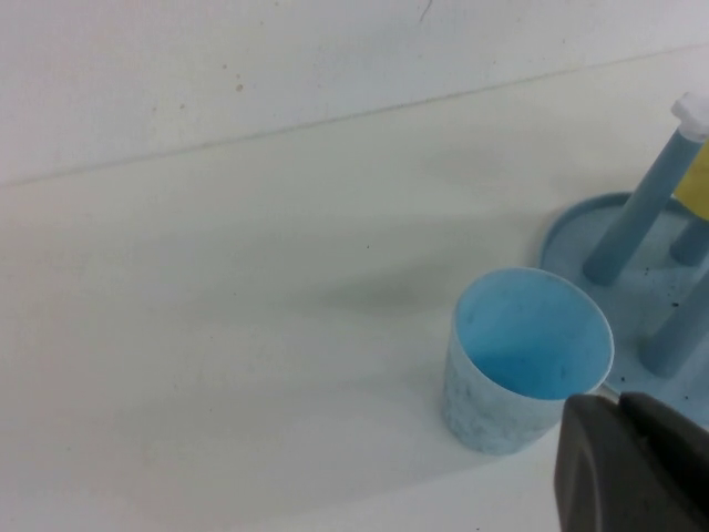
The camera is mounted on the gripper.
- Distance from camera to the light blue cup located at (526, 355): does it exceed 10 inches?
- Yes
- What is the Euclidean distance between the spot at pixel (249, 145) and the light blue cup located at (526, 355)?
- About 11.8 inches
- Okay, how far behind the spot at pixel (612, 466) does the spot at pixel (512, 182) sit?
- About 18.2 inches
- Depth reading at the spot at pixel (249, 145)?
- About 22.1 inches
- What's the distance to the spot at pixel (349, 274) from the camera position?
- About 18.7 inches
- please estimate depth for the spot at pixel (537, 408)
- About 12.5 inches
